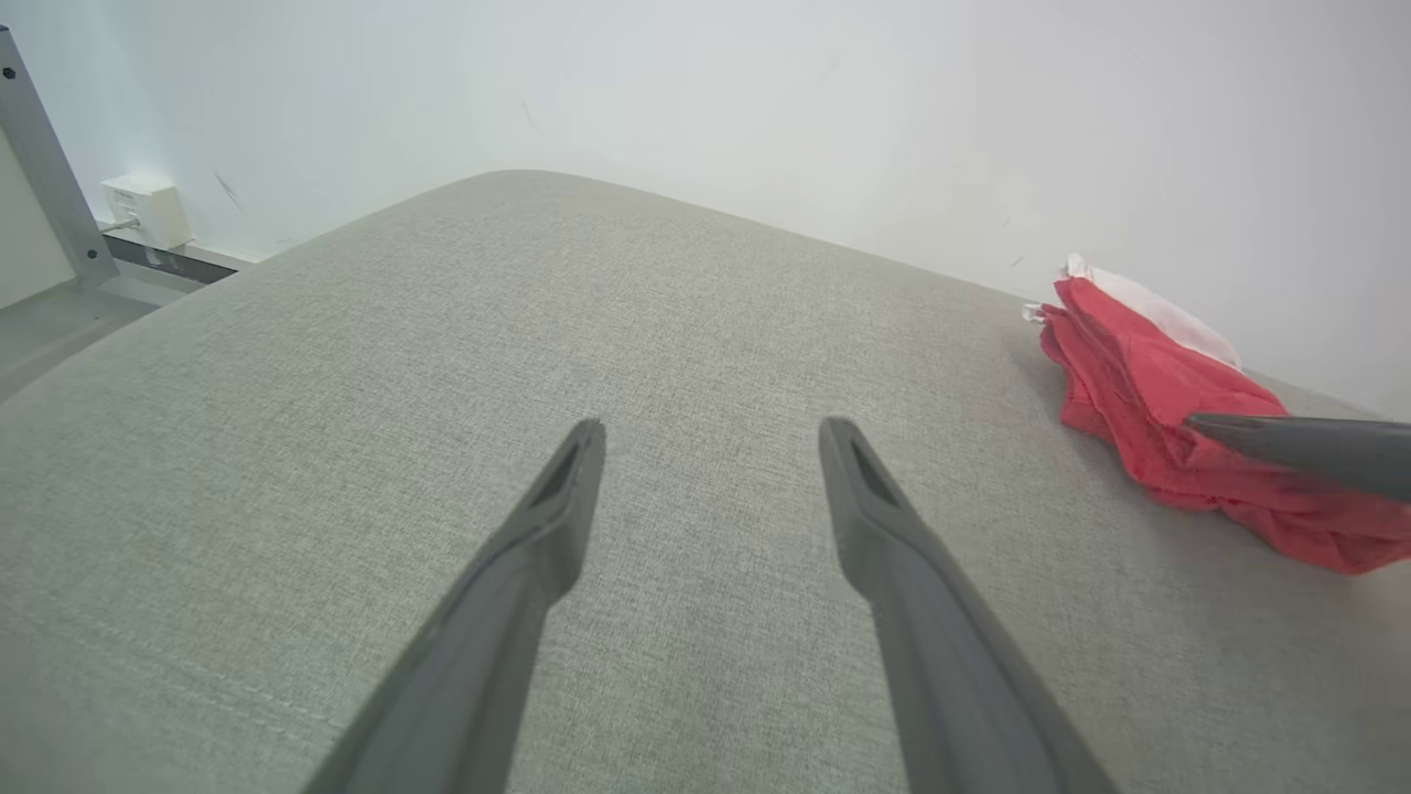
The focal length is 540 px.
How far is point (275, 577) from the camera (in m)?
0.186
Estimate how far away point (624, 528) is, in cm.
21.4
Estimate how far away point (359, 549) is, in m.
0.195
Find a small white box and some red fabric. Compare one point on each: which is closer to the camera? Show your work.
Small white box: pixel (139, 196), depth ≈ 72.3 cm
Red fabric: pixel (1143, 382), depth ≈ 24.9 cm
Compare the depths: 24.9 < 72.3
Answer: red fabric
